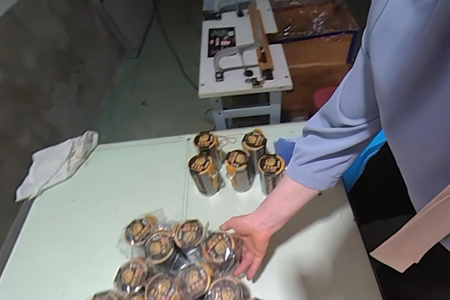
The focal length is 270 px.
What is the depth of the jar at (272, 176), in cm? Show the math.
Edges: (267, 154), (267, 195)
True size: about 11.8 cm
Apparent size = 195 - 154 = 41 px
Distance from the camera = focal length * true size / apparent size = 270 * 11.8 / 41 = 77.7 cm
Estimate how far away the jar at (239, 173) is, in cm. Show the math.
Edges: (232, 150), (248, 190)
True size: about 12.6 cm
Apparent size = sqrt((248 - 232)^2 + (190 - 150)^2) = 43 px
Distance from the camera = focal length * true size / apparent size = 270 * 12.6 / 43 = 79.1 cm
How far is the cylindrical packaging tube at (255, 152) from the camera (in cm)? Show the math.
Edges: (242, 139), (258, 171)
True size: about 11.0 cm
Apparent size = sqrt((258 - 242)^2 + (171 - 139)^2) = 36 px
Distance from the camera = focal length * true size / apparent size = 270 * 11.0 / 36 = 82.5 cm
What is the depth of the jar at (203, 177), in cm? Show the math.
Edges: (196, 154), (213, 195)
True size: about 12.8 cm
Apparent size = sqrt((213 - 196)^2 + (195 - 154)^2) = 44 px
Distance from the camera = focal length * true size / apparent size = 270 * 12.8 / 44 = 78.5 cm
